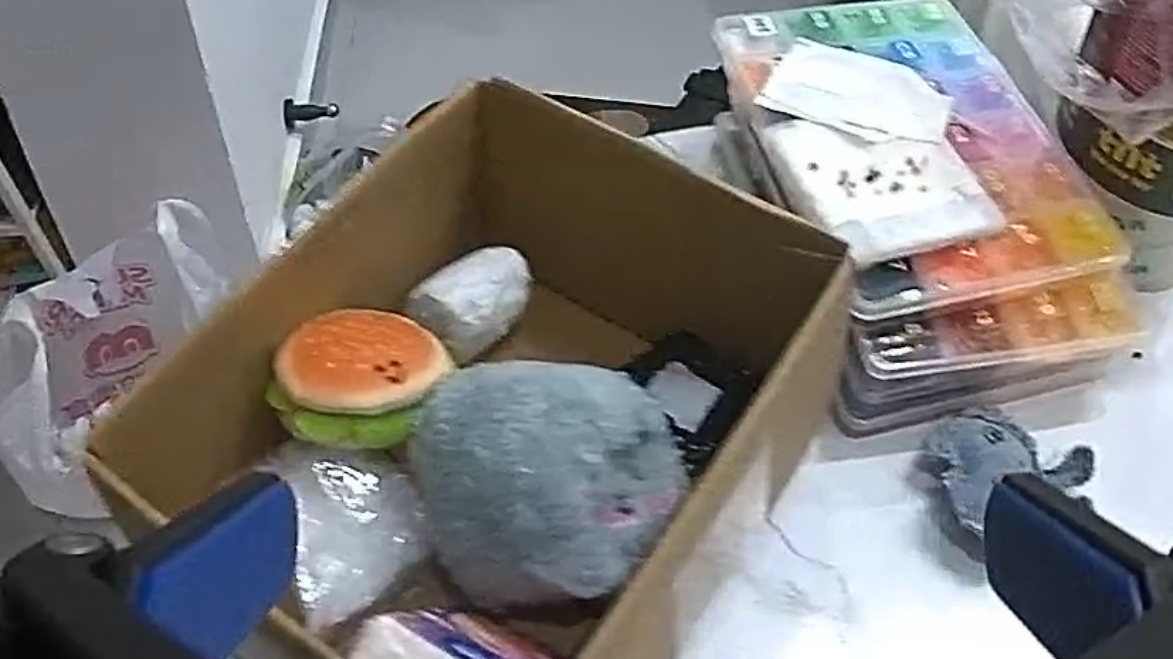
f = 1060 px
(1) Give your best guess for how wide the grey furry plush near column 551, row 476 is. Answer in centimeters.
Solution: 8.2 centimeters
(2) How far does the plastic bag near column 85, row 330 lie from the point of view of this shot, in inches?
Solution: 40.4 inches
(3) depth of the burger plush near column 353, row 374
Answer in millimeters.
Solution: 326 millimeters
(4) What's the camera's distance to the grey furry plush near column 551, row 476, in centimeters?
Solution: 28.9 centimeters
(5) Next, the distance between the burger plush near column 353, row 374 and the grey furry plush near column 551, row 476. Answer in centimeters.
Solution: 7.9 centimeters
